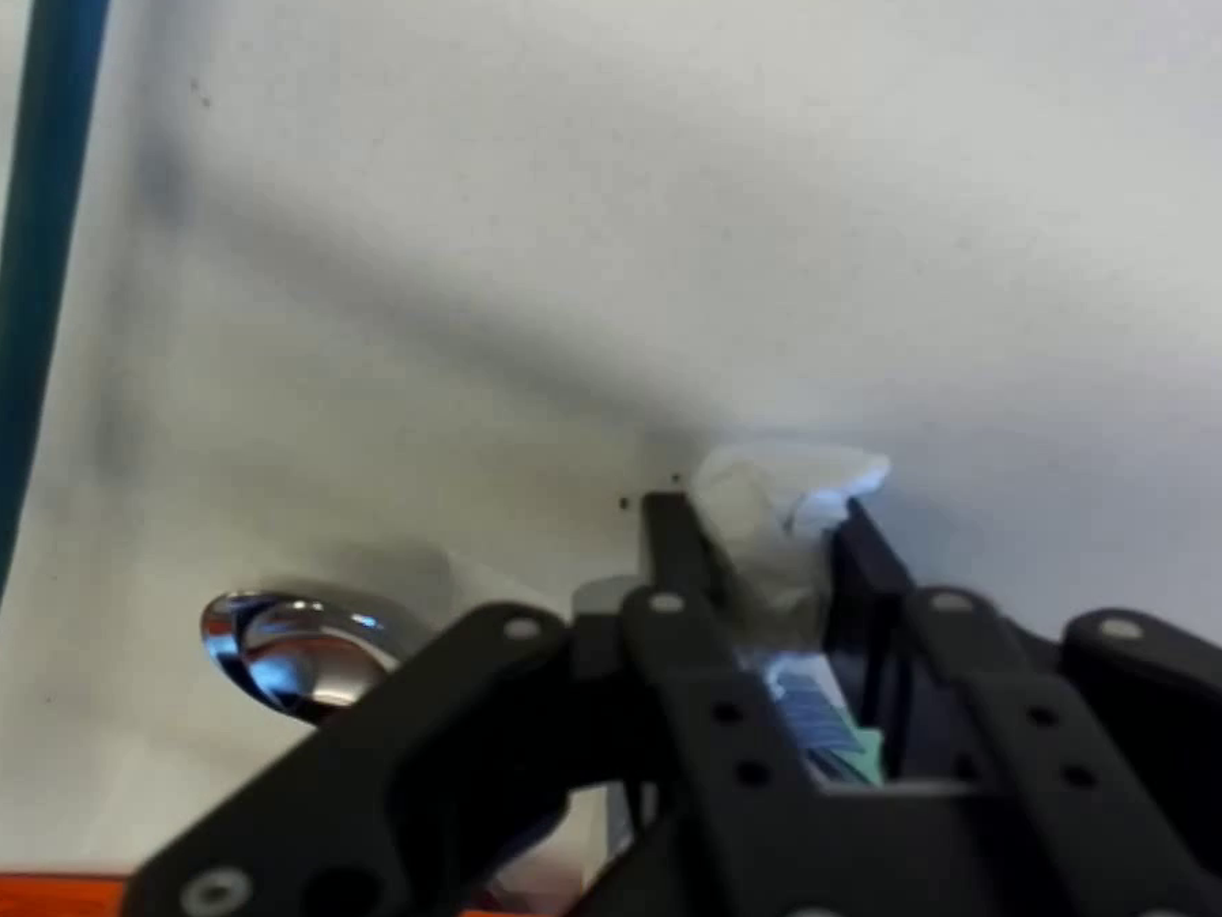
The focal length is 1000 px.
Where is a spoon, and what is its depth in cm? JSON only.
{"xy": [298, 652], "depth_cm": 18.3}
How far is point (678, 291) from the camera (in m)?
0.160
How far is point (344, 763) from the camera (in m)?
0.096
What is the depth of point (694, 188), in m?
0.151
